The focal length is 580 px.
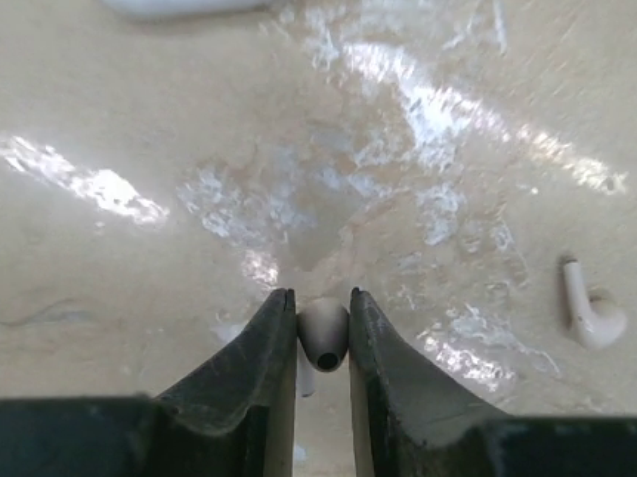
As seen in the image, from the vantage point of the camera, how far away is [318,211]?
0.660ft

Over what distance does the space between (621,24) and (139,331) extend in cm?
19.6

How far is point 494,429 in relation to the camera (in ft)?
0.107

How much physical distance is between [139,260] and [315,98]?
3.31 inches

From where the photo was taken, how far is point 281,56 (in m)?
0.192

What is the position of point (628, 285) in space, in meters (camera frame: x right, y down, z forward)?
(0.109, 0.017, 0.202)

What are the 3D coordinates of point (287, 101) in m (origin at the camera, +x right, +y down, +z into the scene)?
(-0.010, -0.046, 0.194)

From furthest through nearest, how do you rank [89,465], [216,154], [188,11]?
[216,154]
[188,11]
[89,465]

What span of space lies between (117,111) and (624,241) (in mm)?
180

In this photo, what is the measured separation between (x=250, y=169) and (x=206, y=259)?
36mm

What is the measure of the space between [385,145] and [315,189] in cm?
2.8

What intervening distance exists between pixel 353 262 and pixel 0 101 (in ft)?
0.437

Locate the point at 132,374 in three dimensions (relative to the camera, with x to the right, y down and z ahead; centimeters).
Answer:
(-6.9, 5.0, 21.6)

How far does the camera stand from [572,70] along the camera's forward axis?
18.9cm

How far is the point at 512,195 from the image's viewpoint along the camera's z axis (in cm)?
19.7

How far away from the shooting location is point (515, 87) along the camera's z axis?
0.625ft

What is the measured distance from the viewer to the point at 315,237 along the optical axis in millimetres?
203

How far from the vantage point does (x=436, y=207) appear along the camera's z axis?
0.199 meters

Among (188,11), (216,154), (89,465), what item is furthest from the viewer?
(216,154)

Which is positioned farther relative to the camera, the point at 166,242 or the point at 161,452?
the point at 166,242

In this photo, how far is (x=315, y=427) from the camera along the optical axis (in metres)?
0.217

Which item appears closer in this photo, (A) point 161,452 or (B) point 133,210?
(A) point 161,452

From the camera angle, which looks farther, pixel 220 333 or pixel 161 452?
pixel 220 333
